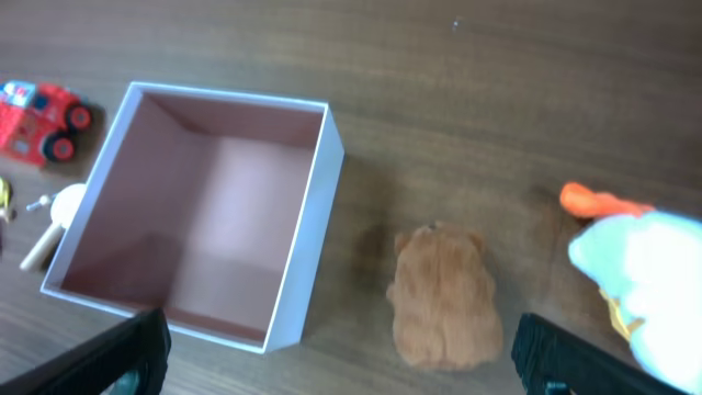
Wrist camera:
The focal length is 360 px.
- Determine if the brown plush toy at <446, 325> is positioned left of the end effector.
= no
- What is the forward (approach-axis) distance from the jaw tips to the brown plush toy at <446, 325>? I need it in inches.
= 4.5
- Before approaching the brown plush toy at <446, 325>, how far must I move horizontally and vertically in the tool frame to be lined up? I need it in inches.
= right by 2.7, down by 4.4
